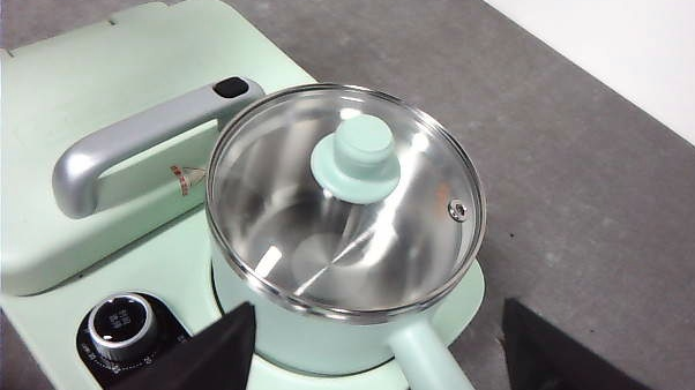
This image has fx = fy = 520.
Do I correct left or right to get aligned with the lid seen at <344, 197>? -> left
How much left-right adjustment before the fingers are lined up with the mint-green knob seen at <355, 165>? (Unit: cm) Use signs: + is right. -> -1.2
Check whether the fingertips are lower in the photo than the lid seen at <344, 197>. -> yes
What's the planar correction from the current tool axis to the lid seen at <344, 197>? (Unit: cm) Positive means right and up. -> (-1.8, -2.6)
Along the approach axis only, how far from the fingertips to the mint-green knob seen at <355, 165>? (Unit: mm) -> 142
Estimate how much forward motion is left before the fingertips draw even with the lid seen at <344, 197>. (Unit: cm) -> 14.3
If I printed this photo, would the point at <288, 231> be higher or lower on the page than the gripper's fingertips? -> higher
